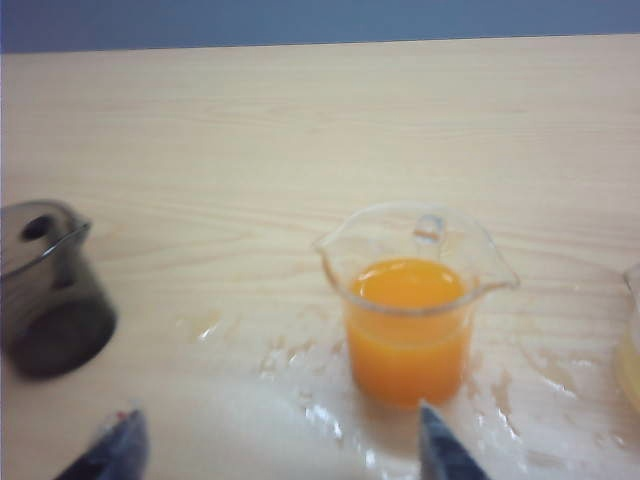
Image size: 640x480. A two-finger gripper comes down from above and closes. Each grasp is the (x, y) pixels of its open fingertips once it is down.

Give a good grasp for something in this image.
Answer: [[305, 310], [506, 343]]

